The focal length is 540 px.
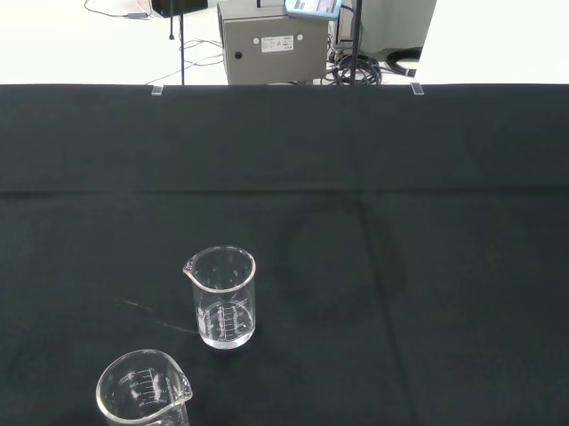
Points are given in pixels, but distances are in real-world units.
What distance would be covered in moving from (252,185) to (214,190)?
0.057 metres

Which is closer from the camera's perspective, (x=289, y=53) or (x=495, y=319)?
(x=495, y=319)

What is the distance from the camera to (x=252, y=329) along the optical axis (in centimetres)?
59.6

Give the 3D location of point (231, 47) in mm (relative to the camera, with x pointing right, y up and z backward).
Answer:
(-221, 669, -2183)

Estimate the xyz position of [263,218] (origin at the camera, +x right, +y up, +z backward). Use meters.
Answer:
(-0.033, -0.007, -0.754)

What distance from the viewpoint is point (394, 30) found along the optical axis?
2.546 m

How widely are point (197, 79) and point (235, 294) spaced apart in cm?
215.3

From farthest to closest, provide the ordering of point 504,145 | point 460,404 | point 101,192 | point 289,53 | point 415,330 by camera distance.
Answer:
point 289,53
point 504,145
point 101,192
point 415,330
point 460,404

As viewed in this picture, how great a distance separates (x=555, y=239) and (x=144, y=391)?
56.1 cm

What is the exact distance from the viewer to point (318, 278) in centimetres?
67.2

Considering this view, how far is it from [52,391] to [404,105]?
0.746 m

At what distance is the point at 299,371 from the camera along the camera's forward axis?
22.49 inches

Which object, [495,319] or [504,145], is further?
[504,145]

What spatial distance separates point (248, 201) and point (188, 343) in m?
0.252

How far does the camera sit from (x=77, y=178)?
0.810 m

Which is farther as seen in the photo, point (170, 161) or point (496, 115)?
point (496, 115)

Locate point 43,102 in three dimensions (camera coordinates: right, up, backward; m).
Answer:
(-0.434, 0.199, -0.976)

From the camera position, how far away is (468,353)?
0.594 metres

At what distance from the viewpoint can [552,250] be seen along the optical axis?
2.360 feet

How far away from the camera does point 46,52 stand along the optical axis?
2.738 meters

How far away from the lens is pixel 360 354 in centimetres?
58.8

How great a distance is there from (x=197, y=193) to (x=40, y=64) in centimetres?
223.9

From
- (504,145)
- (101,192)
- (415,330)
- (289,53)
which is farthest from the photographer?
(289,53)
